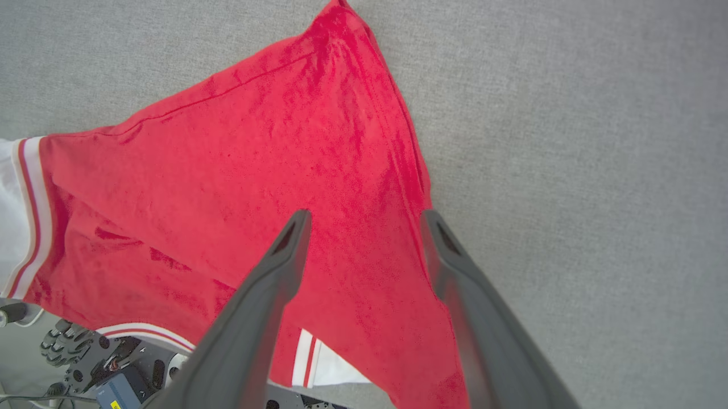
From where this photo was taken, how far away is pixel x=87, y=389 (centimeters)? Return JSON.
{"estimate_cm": 49.3}
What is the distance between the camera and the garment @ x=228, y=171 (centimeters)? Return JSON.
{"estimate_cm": 21.8}
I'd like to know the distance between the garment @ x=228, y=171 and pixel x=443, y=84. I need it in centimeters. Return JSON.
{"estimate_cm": 17.7}
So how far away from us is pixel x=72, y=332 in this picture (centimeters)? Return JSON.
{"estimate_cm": 46.2}
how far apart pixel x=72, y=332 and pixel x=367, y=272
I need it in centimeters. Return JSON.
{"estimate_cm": 60.2}
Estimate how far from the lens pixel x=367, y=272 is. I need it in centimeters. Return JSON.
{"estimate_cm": 20.9}
